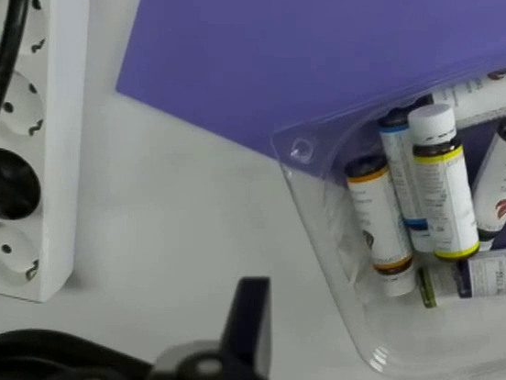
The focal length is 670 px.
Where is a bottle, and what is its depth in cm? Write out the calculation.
Position in the image: (445, 198)
Edge pixels: (426, 105), (456, 259)
Span in the image = √((456 - 426)² + (259 - 105)²) = 157 px
Physical span ≈ 7.9 cm
Distance from the camera = focal length × physical span / span in the image = 670 × 7.9 / 157 = 33.7 cm
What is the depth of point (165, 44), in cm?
35.2
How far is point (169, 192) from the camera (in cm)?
38.6
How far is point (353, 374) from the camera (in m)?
0.429
